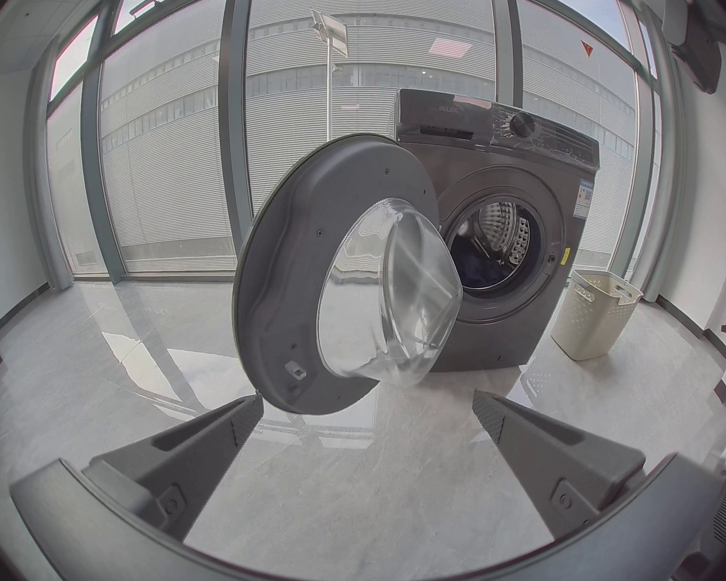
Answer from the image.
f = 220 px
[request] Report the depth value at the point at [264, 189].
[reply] 1.156 meters.
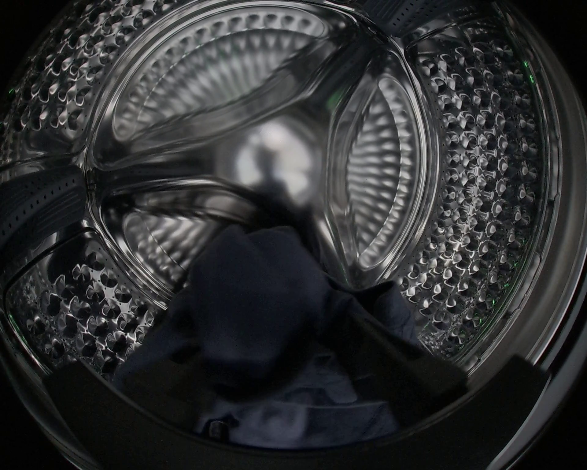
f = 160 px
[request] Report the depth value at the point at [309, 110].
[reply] 0.116 meters.
